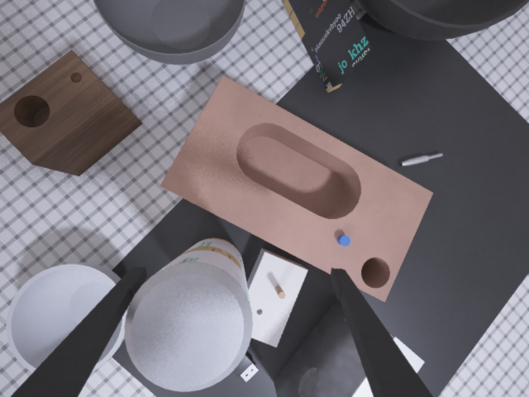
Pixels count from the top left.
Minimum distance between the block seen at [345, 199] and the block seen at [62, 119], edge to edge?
about 5.5 centimeters
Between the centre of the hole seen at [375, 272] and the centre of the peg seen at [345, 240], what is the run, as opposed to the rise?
about 3.7 centimeters
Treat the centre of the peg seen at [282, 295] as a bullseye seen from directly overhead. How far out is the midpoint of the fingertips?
about 4.7 centimeters
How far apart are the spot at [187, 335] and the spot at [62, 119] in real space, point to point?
about 17.1 centimeters
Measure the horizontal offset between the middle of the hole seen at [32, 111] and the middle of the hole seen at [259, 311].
about 21.8 centimeters
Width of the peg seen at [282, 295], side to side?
about 0.5 centimeters
